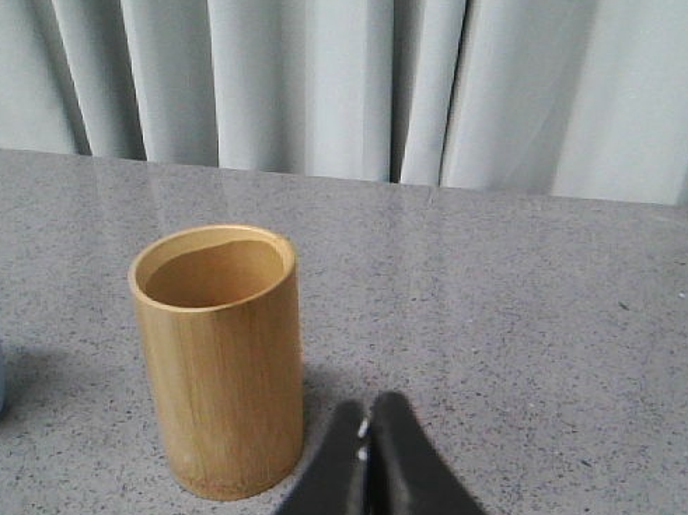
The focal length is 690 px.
Say the depth of the point at <520, 350>.
a: 0.486 metres
b: 0.221 metres
Answer:
a: 0.486 metres
In the actual world, the point at <614, 238> is how far from the point at <294, 212>?
a: 0.297 metres
b: 0.143 metres
c: 0.206 metres
Answer:
a: 0.297 metres
Under 0.5 metres from the camera, the point at <294, 212>?
a: Yes
b: No
Answer:
b: No
does the point at <614, 238> sit further than 1 metre away from the lens
a: No
b: Yes
Answer:
a: No
Could you estimate how far the point at <24, 374> is from the camera?
a: 0.467 metres
b: 0.305 metres
c: 0.199 metres
Answer:
a: 0.467 metres
the point at <383, 287> further than 1 metre from cam
a: Yes
b: No
Answer:
b: No
For this image, determine the depth of the point at <662, 114>.
a: 2.263 metres
b: 0.345 metres
c: 0.646 metres
d: 1.209 metres
Answer:
c: 0.646 metres
